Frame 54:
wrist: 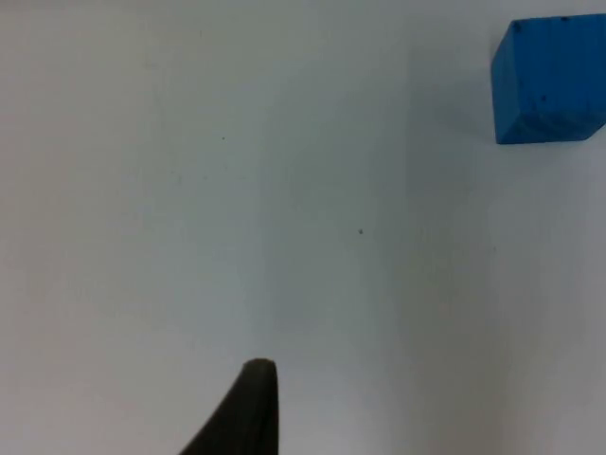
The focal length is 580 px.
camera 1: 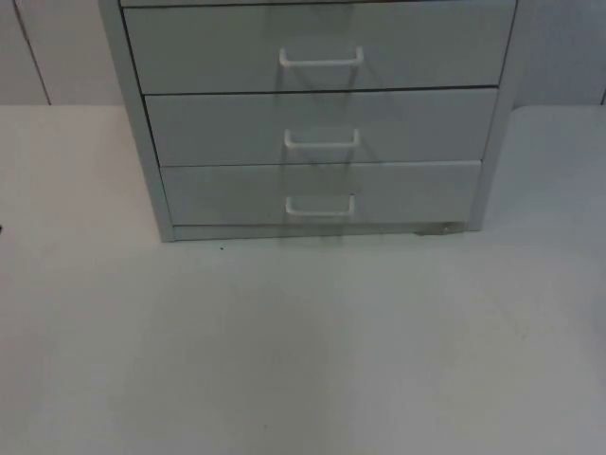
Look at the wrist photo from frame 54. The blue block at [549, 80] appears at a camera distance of 28 centimetres.
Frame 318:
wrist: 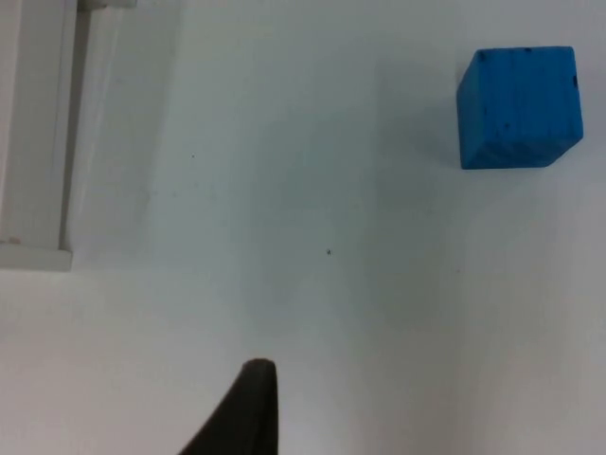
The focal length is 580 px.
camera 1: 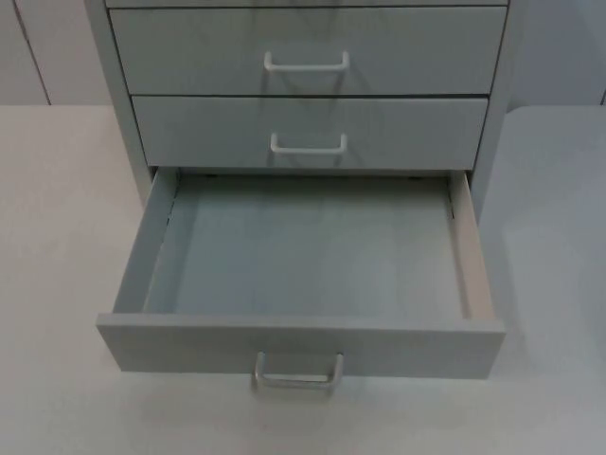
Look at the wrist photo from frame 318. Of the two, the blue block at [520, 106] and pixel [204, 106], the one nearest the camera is the blue block at [520, 106].
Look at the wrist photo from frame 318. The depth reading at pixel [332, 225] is 33 centimetres.
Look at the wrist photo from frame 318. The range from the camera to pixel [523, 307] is 32 centimetres.
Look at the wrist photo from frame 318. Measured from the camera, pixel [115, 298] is 33 centimetres away.
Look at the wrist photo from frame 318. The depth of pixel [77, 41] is 37 centimetres.
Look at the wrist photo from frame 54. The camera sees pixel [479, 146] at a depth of 33 centimetres.
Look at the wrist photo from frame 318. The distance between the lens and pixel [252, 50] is 36 centimetres.
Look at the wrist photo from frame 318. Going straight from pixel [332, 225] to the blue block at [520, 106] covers 12 centimetres.
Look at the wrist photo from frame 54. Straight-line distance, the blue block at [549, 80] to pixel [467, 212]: 8 centimetres.
